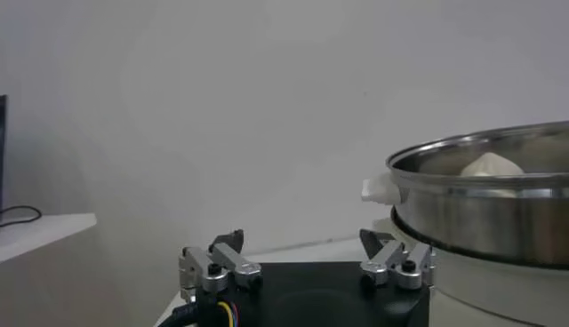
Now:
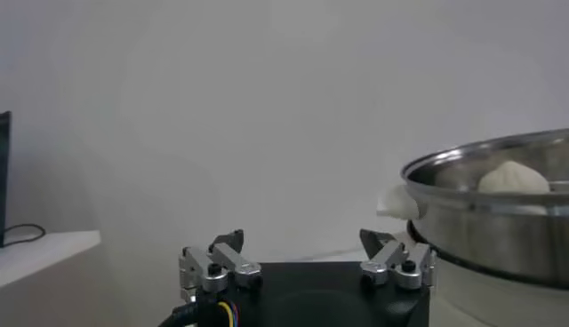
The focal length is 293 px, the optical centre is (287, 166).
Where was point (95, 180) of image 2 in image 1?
[91, 166]
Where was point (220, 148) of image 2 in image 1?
[215, 136]
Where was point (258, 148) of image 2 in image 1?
[252, 137]
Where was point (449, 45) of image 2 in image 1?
[441, 40]
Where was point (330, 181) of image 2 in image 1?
[322, 171]
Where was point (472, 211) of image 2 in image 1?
[449, 195]
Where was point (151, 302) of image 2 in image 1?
[145, 286]
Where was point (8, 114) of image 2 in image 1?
[5, 98]
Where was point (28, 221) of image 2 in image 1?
[25, 203]
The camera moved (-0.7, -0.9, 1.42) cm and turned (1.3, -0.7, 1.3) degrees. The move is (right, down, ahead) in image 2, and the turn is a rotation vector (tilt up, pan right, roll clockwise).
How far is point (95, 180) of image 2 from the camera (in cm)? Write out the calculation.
In image 1: (91, 166)
Lens distortion: small
With the camera's turn undone = (91, 166) rotated by (-1.3, 0.7, -1.3) degrees = (96, 177)
Shift in y = 177 - 180 = -3 px, too small to triangulate
Depth: about 70.6 cm
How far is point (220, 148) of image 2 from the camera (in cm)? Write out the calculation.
In image 1: (215, 136)
Lens distortion: small
With the camera's turn undone = (215, 136) rotated by (-1.3, 0.7, -1.3) degrees = (218, 144)
Shift in y = 144 - 148 = -4 px, too small to triangulate
Depth: about 66.8 cm
